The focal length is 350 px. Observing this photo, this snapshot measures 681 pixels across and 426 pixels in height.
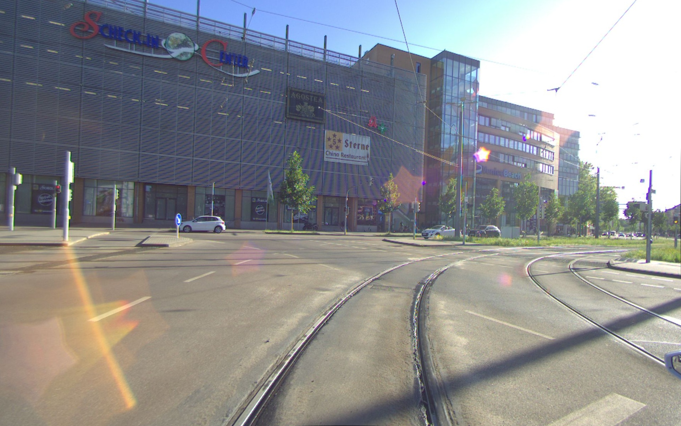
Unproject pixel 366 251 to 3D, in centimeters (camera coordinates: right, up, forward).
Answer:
(104, -154, 1569)

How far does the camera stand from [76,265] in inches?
294

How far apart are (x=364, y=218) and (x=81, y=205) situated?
3342 centimetres

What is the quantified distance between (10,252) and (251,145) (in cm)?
3522

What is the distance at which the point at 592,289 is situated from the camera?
331 inches

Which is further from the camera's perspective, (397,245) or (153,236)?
(397,245)

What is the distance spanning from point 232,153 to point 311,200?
38.1ft

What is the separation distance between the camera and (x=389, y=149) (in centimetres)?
5191

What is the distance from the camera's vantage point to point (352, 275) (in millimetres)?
8602

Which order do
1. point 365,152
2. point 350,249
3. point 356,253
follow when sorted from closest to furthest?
point 356,253, point 350,249, point 365,152

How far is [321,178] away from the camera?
47.0 metres

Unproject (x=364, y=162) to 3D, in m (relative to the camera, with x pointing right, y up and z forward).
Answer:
(3.10, 7.26, 49.61)

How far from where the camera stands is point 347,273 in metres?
8.88

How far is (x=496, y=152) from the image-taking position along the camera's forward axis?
226 feet

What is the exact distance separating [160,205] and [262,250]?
111ft

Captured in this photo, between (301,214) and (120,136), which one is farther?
(301,214)

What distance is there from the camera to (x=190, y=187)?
133 ft

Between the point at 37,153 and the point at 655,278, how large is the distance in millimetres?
47105

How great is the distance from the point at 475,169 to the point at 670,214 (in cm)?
3880

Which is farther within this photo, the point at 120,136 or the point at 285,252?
the point at 120,136

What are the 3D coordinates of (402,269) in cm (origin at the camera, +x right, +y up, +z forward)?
(169, -147, 994)

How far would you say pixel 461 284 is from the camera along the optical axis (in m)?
8.12

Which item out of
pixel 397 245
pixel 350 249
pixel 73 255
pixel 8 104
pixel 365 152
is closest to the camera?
pixel 73 255
